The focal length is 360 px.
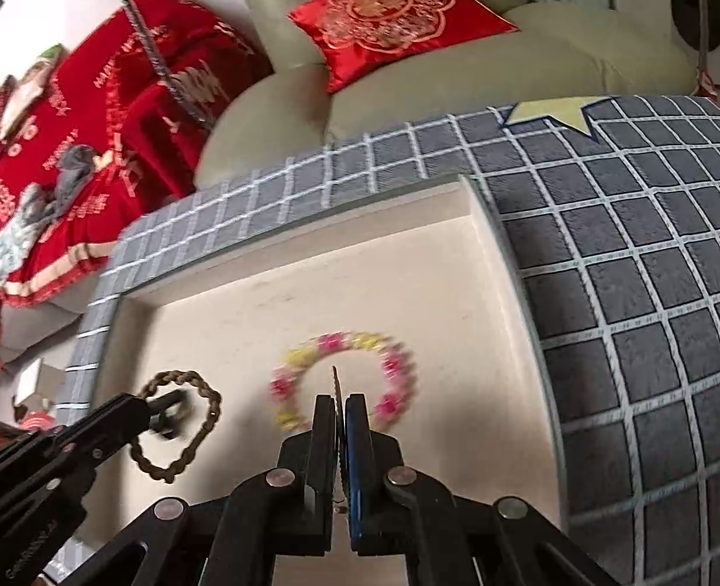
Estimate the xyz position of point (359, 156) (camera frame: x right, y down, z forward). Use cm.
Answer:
(0.1, -11.8, 29.6)

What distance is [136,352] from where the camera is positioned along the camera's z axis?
255 millimetres

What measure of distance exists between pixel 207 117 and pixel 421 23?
509 millimetres

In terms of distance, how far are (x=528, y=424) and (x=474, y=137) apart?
0.219m

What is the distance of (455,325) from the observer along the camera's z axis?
0.181 meters

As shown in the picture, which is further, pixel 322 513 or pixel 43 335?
pixel 43 335

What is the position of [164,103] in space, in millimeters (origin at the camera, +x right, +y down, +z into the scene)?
(-428, -437, 642)

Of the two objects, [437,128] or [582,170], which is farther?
[437,128]

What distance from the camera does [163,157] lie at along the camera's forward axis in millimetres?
691

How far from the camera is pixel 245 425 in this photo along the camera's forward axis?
0.187 m

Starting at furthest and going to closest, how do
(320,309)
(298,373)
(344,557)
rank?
1. (320,309)
2. (298,373)
3. (344,557)

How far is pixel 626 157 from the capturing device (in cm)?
19.8

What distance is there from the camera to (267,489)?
66 mm

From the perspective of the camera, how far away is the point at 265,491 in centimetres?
6.6

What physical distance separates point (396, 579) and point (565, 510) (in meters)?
0.078

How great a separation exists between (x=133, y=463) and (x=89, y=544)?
77mm

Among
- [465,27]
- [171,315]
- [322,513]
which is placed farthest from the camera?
[465,27]

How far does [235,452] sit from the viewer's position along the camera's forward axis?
179 millimetres

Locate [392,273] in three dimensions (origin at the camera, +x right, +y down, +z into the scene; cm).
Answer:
(1.9, -1.2, 21.1)

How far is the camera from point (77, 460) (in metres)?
0.106

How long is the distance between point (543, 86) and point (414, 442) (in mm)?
527

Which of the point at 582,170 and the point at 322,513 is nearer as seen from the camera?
the point at 322,513

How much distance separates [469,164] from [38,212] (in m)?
1.676
